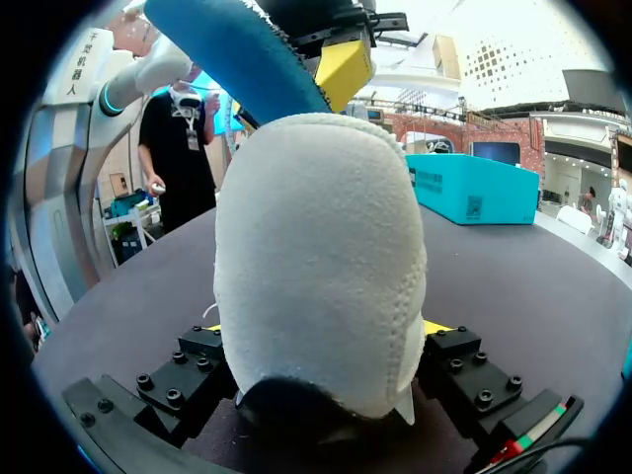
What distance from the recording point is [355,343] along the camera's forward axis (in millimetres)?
43

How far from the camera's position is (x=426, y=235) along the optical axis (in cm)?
31.3

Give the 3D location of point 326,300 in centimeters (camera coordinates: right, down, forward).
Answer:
(-0.1, 1.2, 4.3)

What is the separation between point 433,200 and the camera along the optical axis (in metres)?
0.455

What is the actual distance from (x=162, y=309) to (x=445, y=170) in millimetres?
523

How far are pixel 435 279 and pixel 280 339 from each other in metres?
0.195

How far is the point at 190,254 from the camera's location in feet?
0.901

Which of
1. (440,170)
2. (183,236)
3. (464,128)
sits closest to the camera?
(183,236)

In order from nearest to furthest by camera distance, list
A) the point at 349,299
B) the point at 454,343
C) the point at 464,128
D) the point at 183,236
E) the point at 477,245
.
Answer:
the point at 349,299, the point at 454,343, the point at 477,245, the point at 183,236, the point at 464,128

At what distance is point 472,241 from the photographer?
0.282m

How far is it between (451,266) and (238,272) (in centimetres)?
23.9

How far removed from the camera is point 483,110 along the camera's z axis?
404.9 cm

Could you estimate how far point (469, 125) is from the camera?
4.573 meters

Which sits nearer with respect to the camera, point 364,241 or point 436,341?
point 364,241

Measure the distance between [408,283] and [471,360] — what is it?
4.9cm

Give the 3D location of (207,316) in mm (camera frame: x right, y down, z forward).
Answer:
(-107, 64, 151)

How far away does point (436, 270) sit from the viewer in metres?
0.213

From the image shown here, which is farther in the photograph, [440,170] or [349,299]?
[440,170]

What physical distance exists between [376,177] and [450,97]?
719.8cm

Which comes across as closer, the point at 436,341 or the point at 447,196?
the point at 436,341

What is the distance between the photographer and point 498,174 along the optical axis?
31.3 centimetres

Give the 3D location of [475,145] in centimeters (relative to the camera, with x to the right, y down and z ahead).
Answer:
(449.2, -301.8, 479.1)
